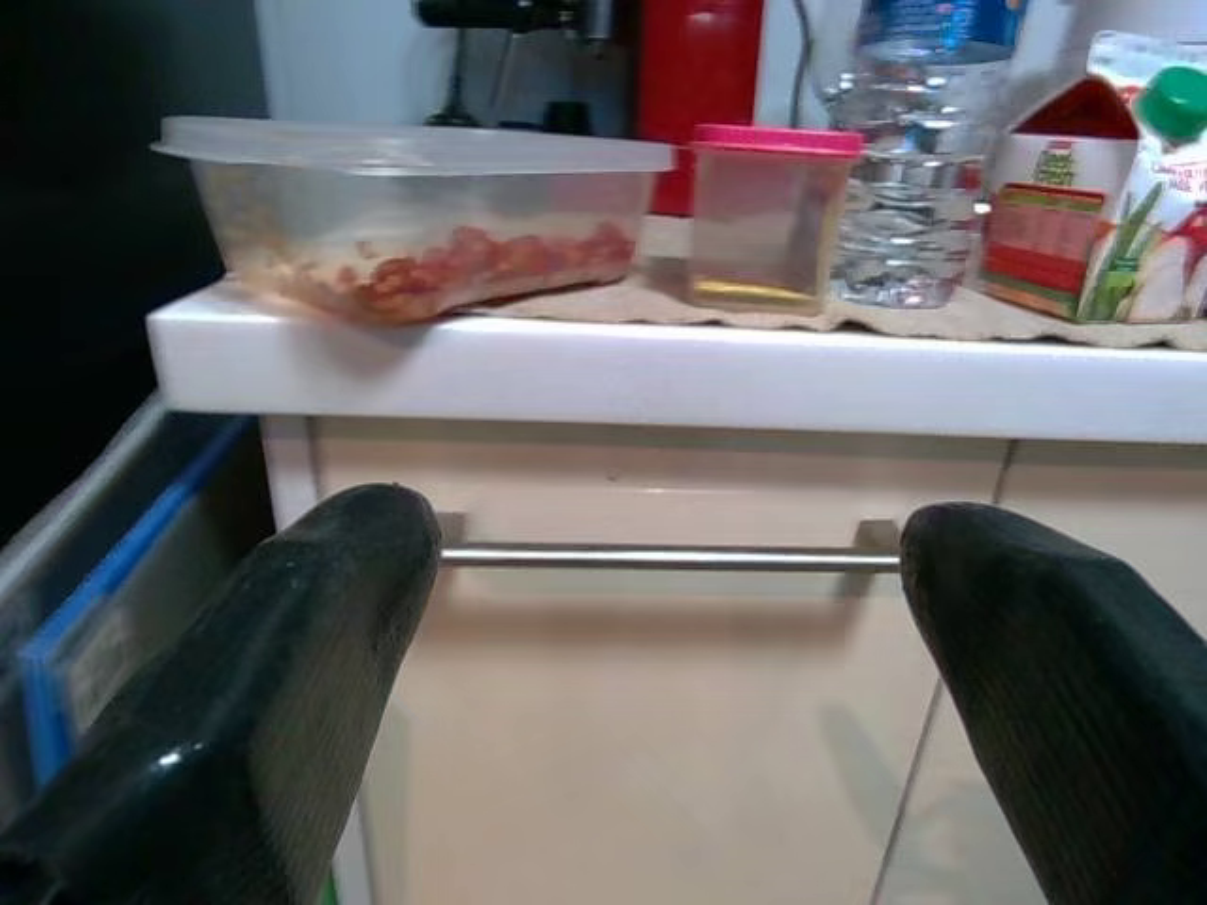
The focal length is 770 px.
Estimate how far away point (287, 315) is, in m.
0.294
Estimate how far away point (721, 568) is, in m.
0.335
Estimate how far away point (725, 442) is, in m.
0.326
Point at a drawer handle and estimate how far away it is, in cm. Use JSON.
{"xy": [874, 555], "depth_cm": 33.8}
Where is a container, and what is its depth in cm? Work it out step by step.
Location: (768, 183)
Endpoints: (767, 305), (779, 129)
Size in the image = sqrt((779 - 767)^2 + (305 - 129)^2) = 176 px
Real size ≈ 7.1 cm
Depth = focal length * real size / size in the image = 770 * 7.1 / 176 = 31.1 cm
